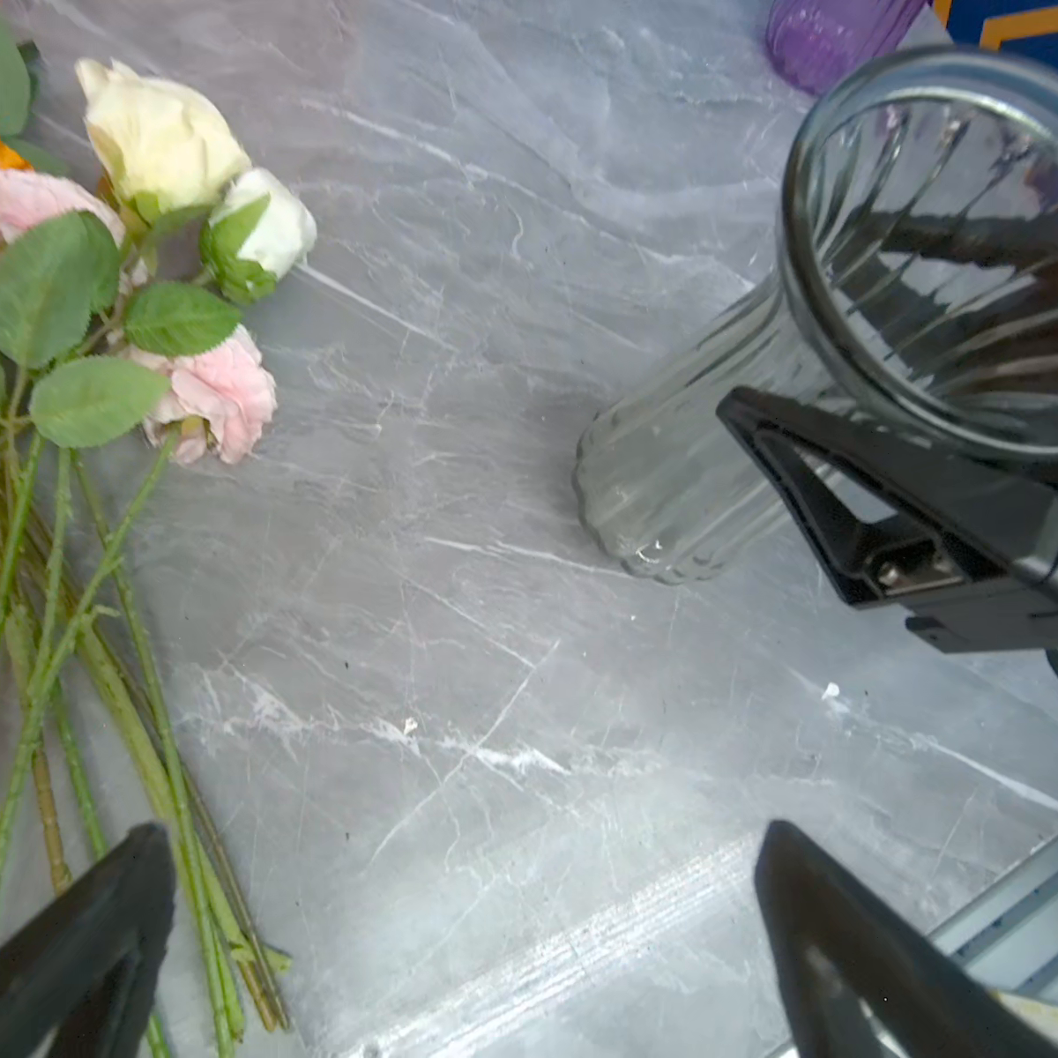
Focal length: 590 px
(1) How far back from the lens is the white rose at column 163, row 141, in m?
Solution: 0.281 metres
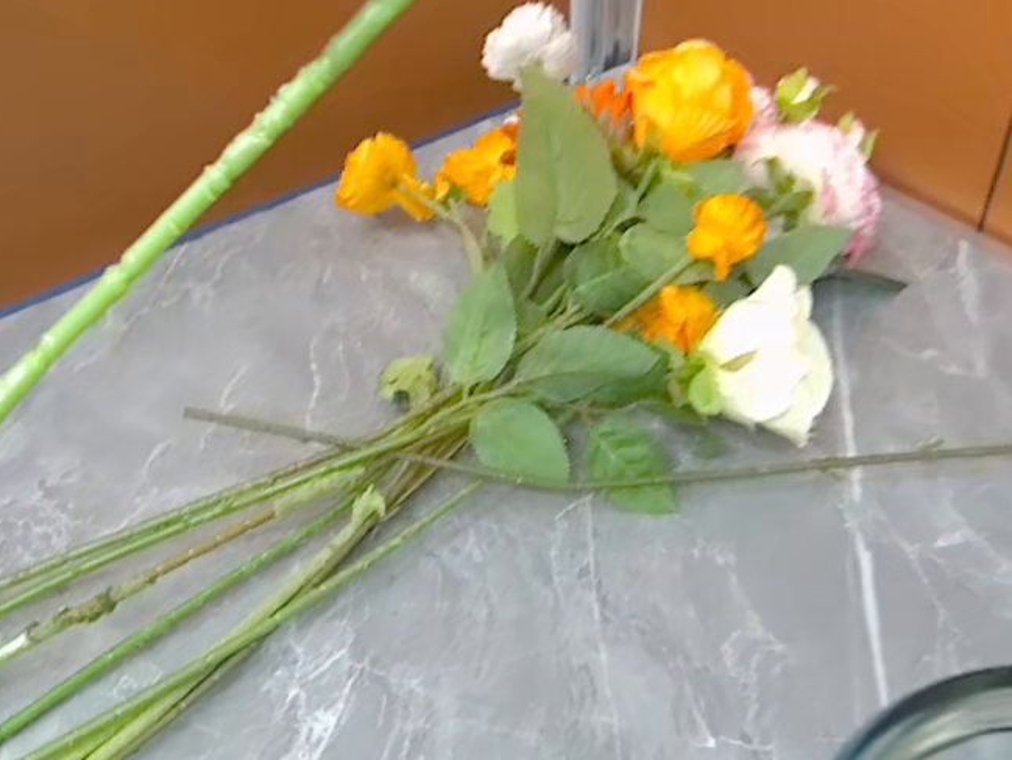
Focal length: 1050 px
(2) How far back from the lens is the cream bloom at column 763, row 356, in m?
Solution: 0.488 metres
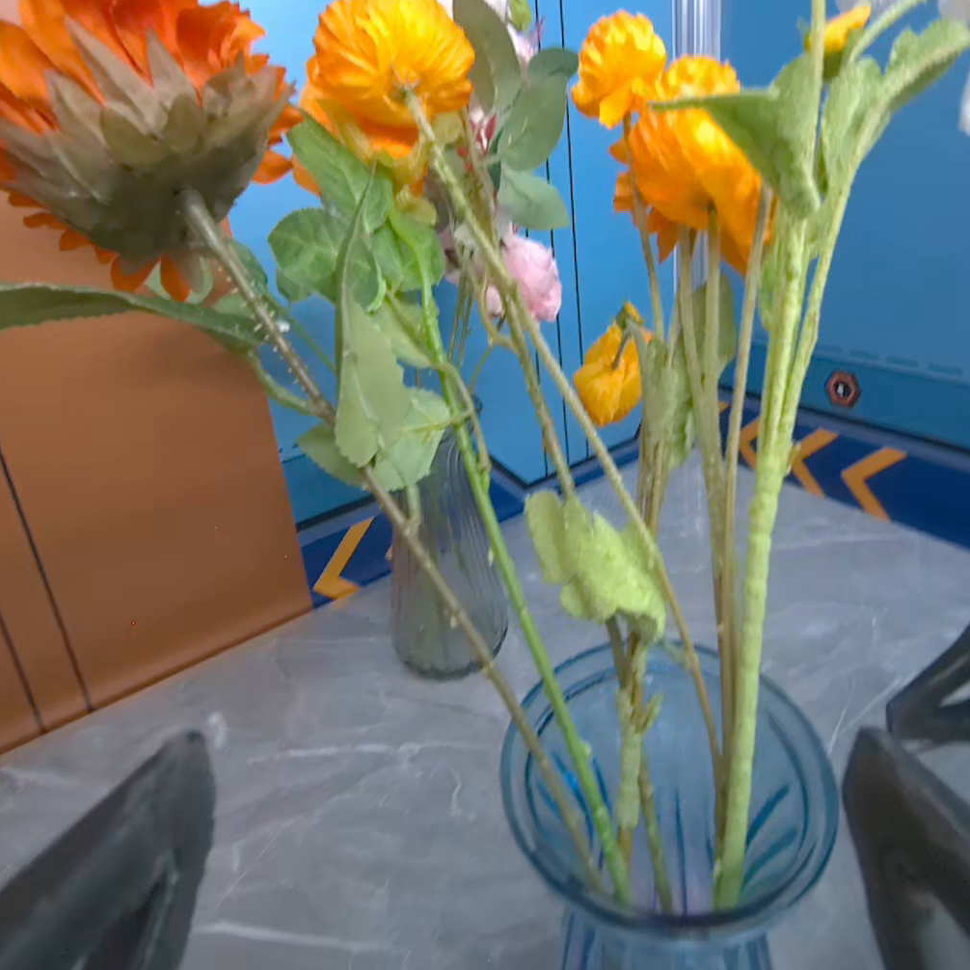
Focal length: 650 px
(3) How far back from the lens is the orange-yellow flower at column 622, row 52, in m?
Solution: 0.228 metres
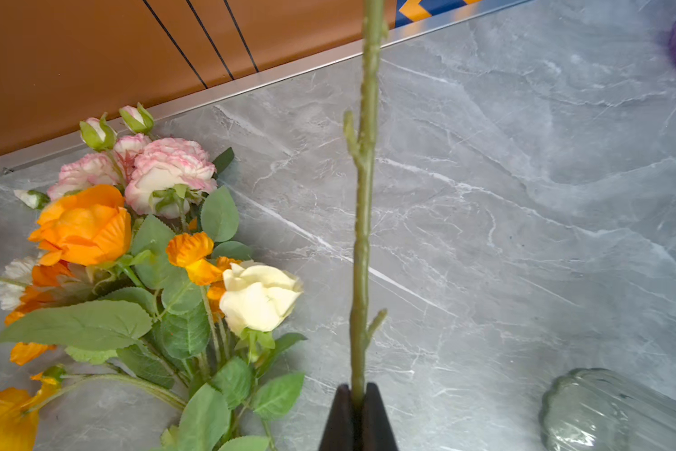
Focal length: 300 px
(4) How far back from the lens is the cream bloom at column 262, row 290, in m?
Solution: 0.269 metres
